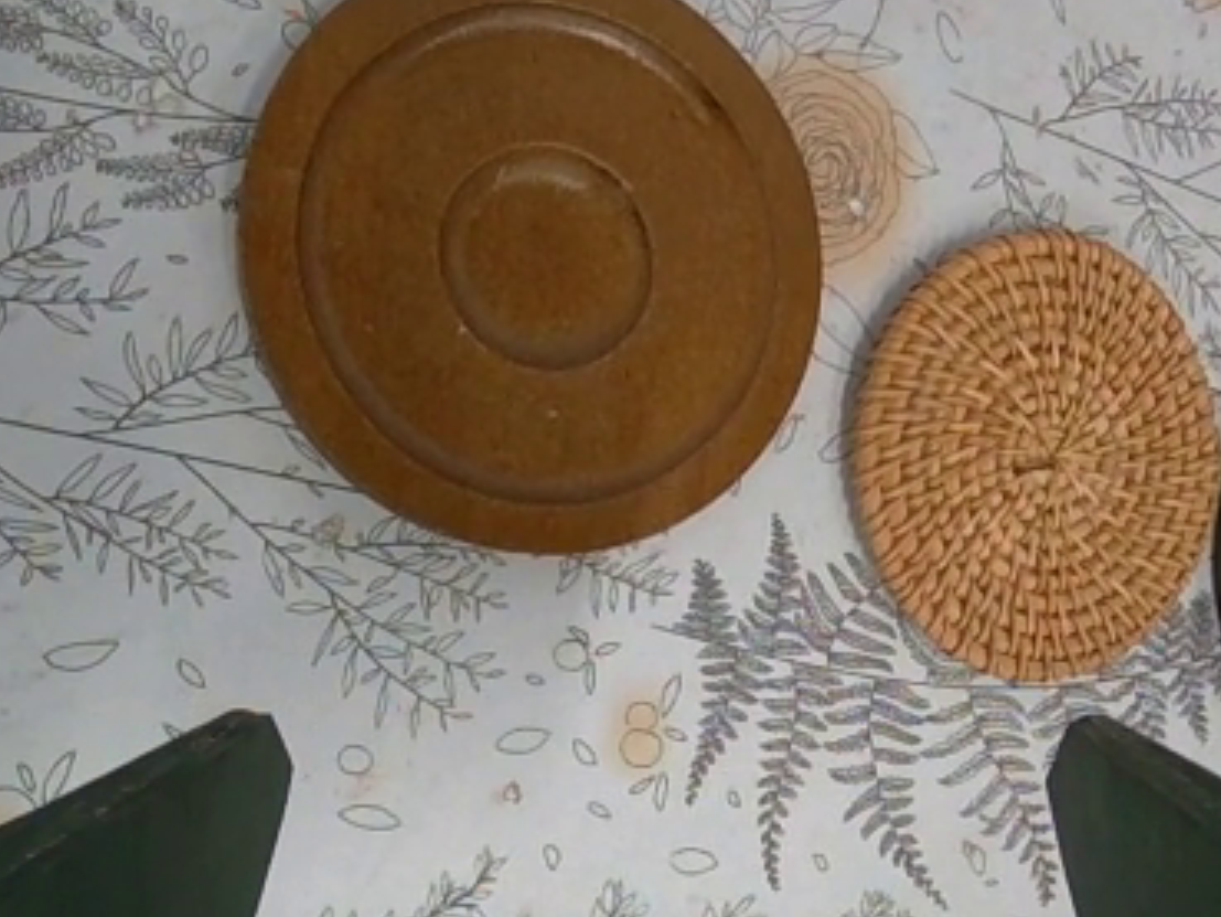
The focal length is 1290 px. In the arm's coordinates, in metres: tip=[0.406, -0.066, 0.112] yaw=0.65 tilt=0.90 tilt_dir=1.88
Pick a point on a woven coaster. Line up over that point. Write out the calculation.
Woven coaster: pixel (1037, 458)
Where the gripper would land: (459, 659)
Error right in the image ~ 0.125 m
Error up in the image ~ 0.041 m
Image right, in the arm's axes = (cos(yaw), sin(yaw)) = (cos(0.65), sin(0.65)) = (0.796, 0.605)
Image up, in the arm's axes = (-sin(yaw), cos(yaw)) = (-0.605, 0.796)
Move = error right * image right + error up * image up = 0.125 * (0.796, 0.605) + 0.041 * (-0.605, 0.796) = (0.075, 0.108) m
Target = tip + move = (0.406, -0.066) + (0.075, 0.108) = (0.481, 0.042) m
Length of the move = sqrt(0.075**2 + 0.108**2) = 0.131 m
Lined up to begin with (within 0.02 m)? 0.131 >= 0.02, so no
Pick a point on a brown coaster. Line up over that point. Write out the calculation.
Brown coaster: pixel (531, 243)
Where the gripper would land: (459, 659)
Error right in the image ~ 0.012 m
Error up in the image ~ 0.077 m
Image right, in the arm's axes = (cos(yaw), sin(yaw)) = (cos(0.65), sin(0.65)) = (0.796, 0.605)
Image up, in the arm's axes = (-sin(yaw), cos(yaw)) = (-0.605, 0.796)
Move = error right * image right + error up * image up = 0.012 * (0.796, 0.605) + 0.077 * (-0.605, 0.796) = (-0.037, 0.069) m
Target = tip + move = (0.406, -0.066) + (-0.037, 0.069) = (0.369, 0.003) m
Length of the move = sqrt((-0.037)**2 + 0.069**2) = 0.078 m
Lined up to begin with (within 0.02 m)? 0.078 >= 0.02, so no
